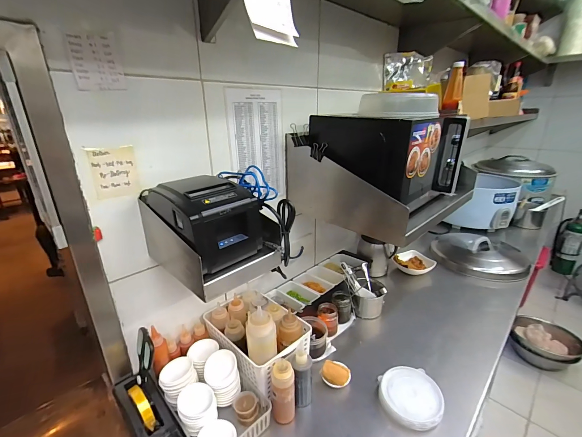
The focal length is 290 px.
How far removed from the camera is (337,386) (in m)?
0.708

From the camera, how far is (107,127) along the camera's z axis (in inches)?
21.30

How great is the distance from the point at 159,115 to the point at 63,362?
1994 mm

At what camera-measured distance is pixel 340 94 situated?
1246 millimetres

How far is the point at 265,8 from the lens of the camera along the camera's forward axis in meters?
0.349

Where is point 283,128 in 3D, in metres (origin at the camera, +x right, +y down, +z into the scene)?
(-0.022, -0.262, 0.843)

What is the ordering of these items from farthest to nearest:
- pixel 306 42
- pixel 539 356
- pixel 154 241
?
1. pixel 539 356
2. pixel 306 42
3. pixel 154 241

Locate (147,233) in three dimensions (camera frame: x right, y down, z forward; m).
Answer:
(-0.312, 0.033, 0.625)

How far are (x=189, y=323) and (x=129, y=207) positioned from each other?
356 mm

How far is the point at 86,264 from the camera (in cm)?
56.0

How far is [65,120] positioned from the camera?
49.3 cm

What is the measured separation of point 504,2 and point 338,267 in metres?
1.301

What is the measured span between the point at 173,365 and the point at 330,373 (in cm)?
37.3

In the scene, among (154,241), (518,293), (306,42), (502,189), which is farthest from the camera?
(502,189)

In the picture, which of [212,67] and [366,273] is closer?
[212,67]

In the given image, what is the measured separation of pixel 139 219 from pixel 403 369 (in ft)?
2.384

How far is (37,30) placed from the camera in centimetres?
43.9

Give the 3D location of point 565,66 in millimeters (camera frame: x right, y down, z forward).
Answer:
(1792, -996, 1883)

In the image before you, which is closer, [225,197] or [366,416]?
[225,197]

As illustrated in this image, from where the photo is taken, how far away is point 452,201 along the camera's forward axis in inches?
36.67

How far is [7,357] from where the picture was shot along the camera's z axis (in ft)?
6.253

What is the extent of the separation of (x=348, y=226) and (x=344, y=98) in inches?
23.62

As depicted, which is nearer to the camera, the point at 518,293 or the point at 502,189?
the point at 518,293
